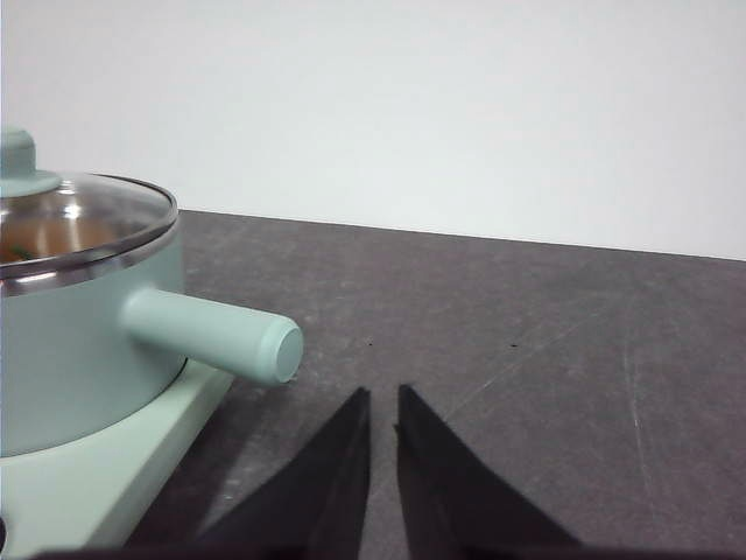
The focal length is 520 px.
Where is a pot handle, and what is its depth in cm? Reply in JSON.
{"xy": [254, 344], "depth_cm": 22.6}
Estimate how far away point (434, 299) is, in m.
0.546
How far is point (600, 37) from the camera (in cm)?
63.1
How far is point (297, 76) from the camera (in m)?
0.693
